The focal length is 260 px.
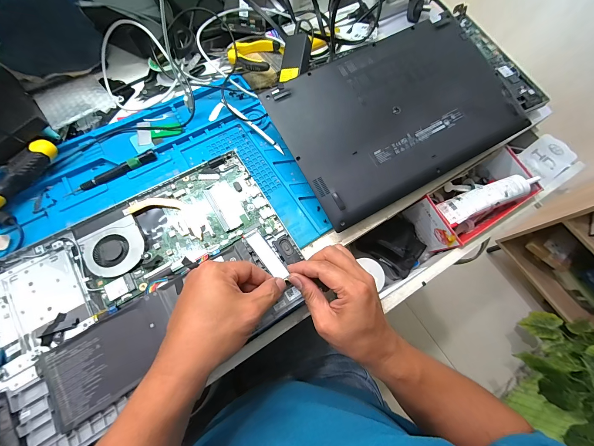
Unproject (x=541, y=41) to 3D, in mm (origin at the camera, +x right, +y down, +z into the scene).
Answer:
(1038, -771, 1112)

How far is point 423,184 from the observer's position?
385 mm

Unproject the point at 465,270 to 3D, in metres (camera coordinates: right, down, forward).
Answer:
(0.732, 0.207, 1.137)

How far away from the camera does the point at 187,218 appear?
13.73 inches

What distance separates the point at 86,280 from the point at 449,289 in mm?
1230

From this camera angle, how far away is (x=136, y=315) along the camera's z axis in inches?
11.98

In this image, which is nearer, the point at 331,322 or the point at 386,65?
the point at 331,322

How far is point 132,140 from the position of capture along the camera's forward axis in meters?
0.402

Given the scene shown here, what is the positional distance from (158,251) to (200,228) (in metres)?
0.058

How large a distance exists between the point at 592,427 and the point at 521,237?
0.611 meters

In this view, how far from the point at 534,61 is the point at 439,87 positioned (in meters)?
1.226

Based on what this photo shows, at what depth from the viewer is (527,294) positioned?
110.3 centimetres

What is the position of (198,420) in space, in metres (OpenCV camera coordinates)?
(-0.158, 0.315, 0.418)

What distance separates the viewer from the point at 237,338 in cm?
23.4

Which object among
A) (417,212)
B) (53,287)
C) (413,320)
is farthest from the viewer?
(413,320)

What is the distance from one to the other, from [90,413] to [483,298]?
1318 millimetres

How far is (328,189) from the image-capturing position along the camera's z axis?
0.360 metres

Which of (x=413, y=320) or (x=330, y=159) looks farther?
(x=413, y=320)

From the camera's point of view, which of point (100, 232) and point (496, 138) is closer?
point (100, 232)

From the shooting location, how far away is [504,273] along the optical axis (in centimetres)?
113.2

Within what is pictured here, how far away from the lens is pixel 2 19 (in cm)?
42.1

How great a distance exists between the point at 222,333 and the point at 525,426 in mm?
366

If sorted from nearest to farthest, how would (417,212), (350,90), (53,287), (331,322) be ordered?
(331,322) < (53,287) < (350,90) < (417,212)
